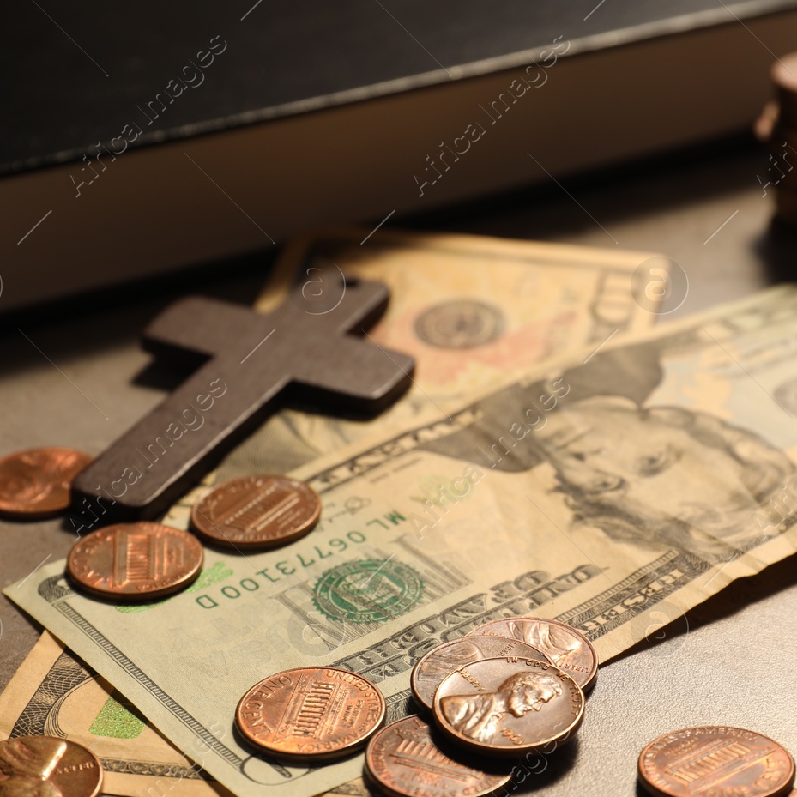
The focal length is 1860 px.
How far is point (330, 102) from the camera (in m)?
0.324
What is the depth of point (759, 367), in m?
0.299
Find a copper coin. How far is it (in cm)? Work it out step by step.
Pixel: (716, 769)
Opposite edges: (636, 764), (793, 773)
Span in pixels = sqrt((793 - 636)**2 + (773 - 764)**2) = 157 px
Real span ~ 1.9 cm
Depth = focal length * real span / span in pixels = 1860 * 1.9 / 157 = 22.5 cm
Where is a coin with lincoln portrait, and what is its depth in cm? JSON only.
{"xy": [25, 787], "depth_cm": 22.4}
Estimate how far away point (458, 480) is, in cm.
27.4
